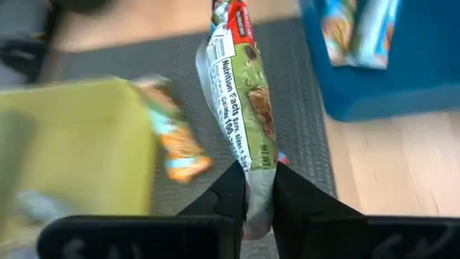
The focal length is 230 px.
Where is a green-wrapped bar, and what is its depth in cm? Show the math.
Position in the image: (241, 101)
Opposite edges: (219, 124), (271, 110)
Span in pixels = sqrt((271 - 219)^2 + (124 - 110)^2) = 54 px
Actual span: about 2.4 cm
Depth = focal length * actual span / span in pixels = 230 * 2.4 / 54 = 10.2 cm
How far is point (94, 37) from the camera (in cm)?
35.6
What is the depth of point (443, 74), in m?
0.235
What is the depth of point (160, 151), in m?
0.256
